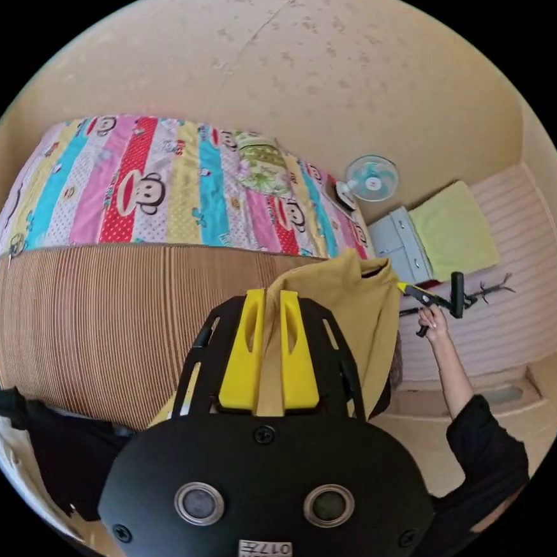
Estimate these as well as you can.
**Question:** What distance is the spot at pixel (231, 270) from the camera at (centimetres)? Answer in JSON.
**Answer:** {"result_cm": 53.3}

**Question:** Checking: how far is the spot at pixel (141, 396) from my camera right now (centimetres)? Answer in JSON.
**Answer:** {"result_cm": 27.7}

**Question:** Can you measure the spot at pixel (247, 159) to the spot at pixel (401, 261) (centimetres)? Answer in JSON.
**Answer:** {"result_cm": 175.5}

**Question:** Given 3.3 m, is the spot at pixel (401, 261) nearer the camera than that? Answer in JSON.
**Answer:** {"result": true}

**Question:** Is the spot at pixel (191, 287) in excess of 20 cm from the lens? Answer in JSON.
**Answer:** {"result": true}

